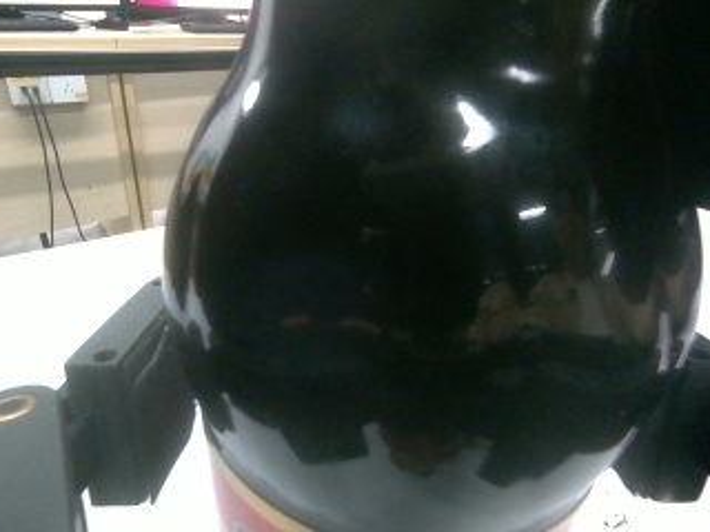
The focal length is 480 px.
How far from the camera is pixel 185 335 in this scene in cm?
6.8

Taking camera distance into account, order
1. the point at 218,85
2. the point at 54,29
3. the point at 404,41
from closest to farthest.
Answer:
the point at 404,41 < the point at 54,29 < the point at 218,85

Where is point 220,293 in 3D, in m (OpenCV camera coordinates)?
(-0.018, 0.004, 0.063)

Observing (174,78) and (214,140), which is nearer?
(214,140)

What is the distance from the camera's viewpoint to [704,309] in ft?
1.16

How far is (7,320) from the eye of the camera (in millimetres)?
279

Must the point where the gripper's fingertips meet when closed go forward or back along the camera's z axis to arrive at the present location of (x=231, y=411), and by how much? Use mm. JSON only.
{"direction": "back", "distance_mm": 44}

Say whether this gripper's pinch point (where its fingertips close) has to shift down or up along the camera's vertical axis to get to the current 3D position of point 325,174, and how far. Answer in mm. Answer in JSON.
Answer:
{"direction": "up", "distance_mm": 17}

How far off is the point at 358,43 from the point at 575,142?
27 mm

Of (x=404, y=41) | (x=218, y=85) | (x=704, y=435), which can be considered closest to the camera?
(x=404, y=41)

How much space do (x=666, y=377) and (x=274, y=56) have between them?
2.69 inches

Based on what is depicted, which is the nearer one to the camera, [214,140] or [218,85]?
[214,140]

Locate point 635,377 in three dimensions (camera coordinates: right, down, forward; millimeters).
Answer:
(36, 15, 64)

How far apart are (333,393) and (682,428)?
5.6 centimetres

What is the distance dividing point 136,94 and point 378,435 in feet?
4.86

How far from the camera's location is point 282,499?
7.4cm

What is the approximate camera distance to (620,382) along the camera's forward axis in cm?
6.3

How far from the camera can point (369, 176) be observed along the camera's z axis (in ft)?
0.18

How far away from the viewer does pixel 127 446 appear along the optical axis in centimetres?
7.1

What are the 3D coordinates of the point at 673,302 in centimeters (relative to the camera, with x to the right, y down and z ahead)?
(4.1, 0.5, 6.5)

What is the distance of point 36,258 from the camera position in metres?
0.38

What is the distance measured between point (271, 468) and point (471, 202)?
0.158 feet

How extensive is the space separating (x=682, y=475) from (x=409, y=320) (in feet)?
0.19

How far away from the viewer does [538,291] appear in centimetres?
5.6

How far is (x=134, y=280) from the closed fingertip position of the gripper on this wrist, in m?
0.27

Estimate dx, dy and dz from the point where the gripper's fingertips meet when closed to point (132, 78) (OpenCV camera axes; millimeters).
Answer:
(-618, -522, 1165)

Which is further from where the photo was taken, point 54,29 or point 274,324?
point 54,29
